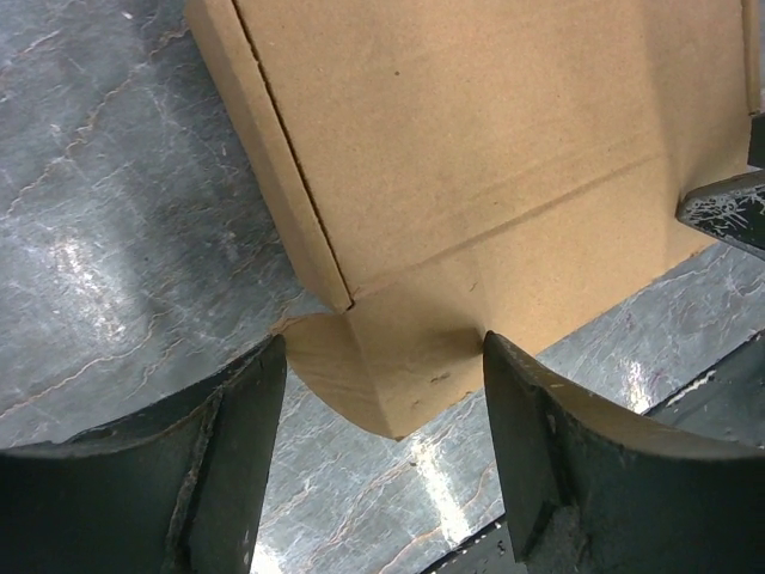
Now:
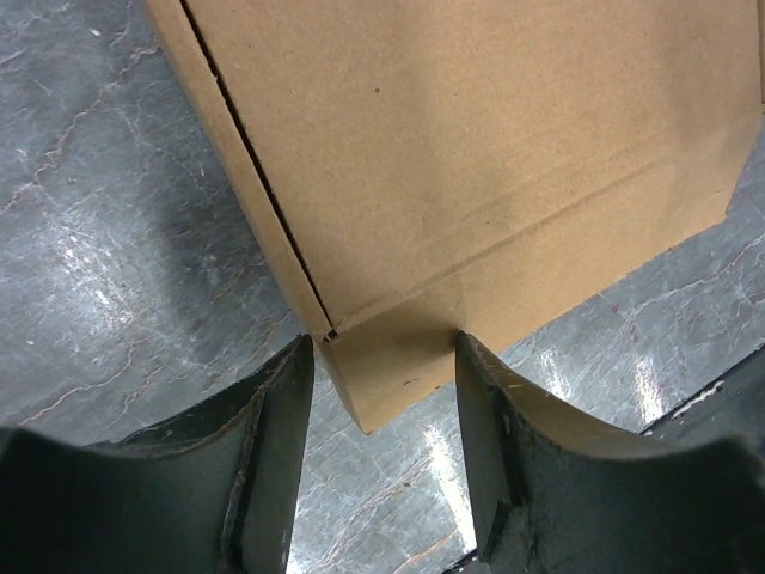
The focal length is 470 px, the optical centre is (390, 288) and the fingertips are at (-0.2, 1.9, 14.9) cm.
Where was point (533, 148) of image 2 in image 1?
[538, 136]
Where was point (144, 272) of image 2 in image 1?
[166, 246]
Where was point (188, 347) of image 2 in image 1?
[206, 321]
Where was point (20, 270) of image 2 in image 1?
[49, 241]
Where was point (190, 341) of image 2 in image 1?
[208, 315]
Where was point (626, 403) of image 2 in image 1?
[623, 390]
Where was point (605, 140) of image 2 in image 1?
[604, 132]
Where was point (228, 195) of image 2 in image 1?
[248, 174]
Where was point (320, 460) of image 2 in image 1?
[331, 438]
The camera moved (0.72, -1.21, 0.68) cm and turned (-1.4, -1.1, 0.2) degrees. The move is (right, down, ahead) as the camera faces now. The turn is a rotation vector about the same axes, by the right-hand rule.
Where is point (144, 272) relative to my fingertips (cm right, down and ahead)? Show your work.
In image 1: (166, 246)
Lens distortion: small
Corrected for the turn = (166, 246) rotated by (1.4, 1.1, -0.2) degrees = (176, 236)
Disparity in y = 236 - 272 = -36 px
Pixels from centre = 236 - 288 = -52 px
Depth = (focal length * move down - pixels from centre * move ahead) / disparity = (470 * (-1.21) - (-52) * 0.68) / (-36) = (-568.7 - (-35.36)) / (-36) = -533.34 / (-36) = 14.8 cm
Right of the camera = (x - centre x) * depth / focal length = (144 - 390) * 14.8 / 470 = -7.7 cm
Down from the camera = (y - centre y) * depth / focal length = (272 - 288) * 14.8 / 470 = -0.5 cm
Offset = (right, down, depth) - fingertips = (-7.7, -0.5, 14.8) - (-0.2, 1.9, 14.9) = (-7.5, -2.4, -0.1) cm
Between the fingers? no
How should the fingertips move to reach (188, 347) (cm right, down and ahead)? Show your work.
In image 1: (206, 321)
Lens distortion: small
Corrected for the turn = (206, 321) rotated by (1.4, 1.1, -0.2) degrees = (217, 310)
Disparity in y = 310 - 347 = -37 px
Pixels from centre = 310 - 288 = 22 px
Depth = (focal length * move down - pixels from centre * move ahead) / disparity = (470 * (-1.21) - 22 * 0.68) / (-37) = (-568.7 - 14.96) / (-37) = -583.66 / (-37) = 15.8 cm
Right of the camera = (x - centre x) * depth / focal length = (188 - 390) * 15.8 / 470 = -6.8 cm
Down from the camera = (y - centre y) * depth / focal length = (347 - 288) * 15.8 / 470 = 2.0 cm
Offset = (right, down, depth) - fingertips = (-6.8, 2.0, 15.8) - (-0.2, 1.9, 14.9) = (-6.6, 0.1, 0.9) cm
Between the fingers? no
